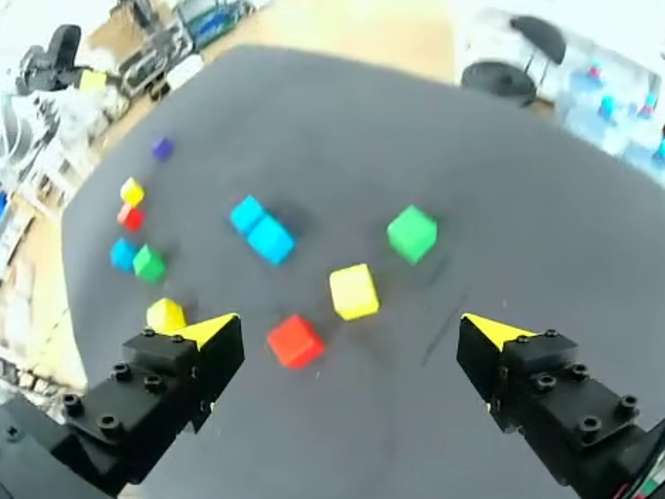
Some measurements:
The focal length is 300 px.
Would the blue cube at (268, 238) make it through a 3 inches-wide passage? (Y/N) Y
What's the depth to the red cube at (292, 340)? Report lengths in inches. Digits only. 9
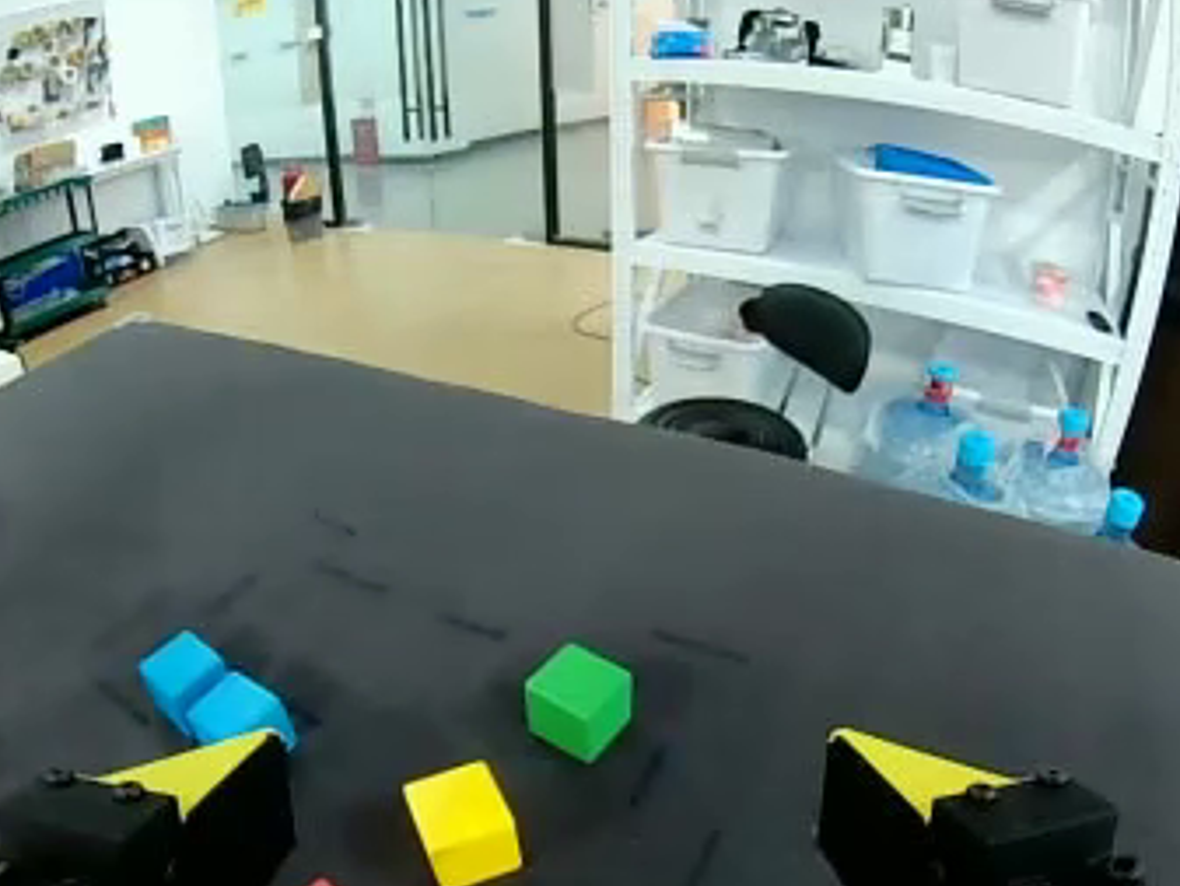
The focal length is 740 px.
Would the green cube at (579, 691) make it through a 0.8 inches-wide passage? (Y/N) N
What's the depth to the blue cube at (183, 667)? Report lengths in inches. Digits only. 11
